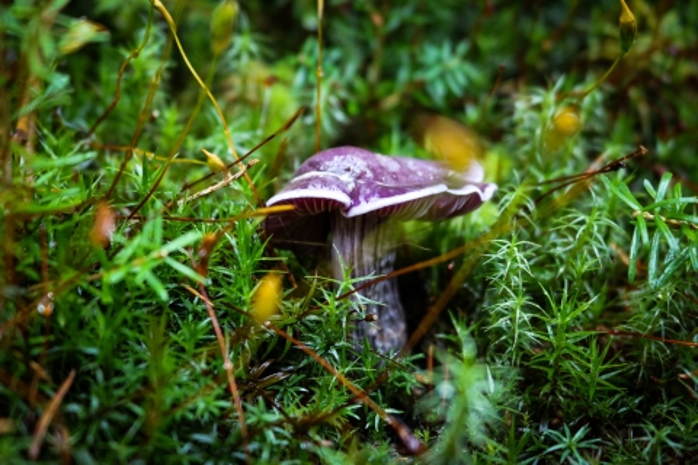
Q: does the camera sit more than 10 in from the mushroom stalk near (372, 262)
A: No.
Q: does the camera sit more than 5.1 in from the mushroom
A: Yes.
Q: does the camera sit more than 3 in from the green leaf near (653, 260)
A: Yes.
Q: does the camera sit more than 4 in from the point at (26, 272)
A: Yes.
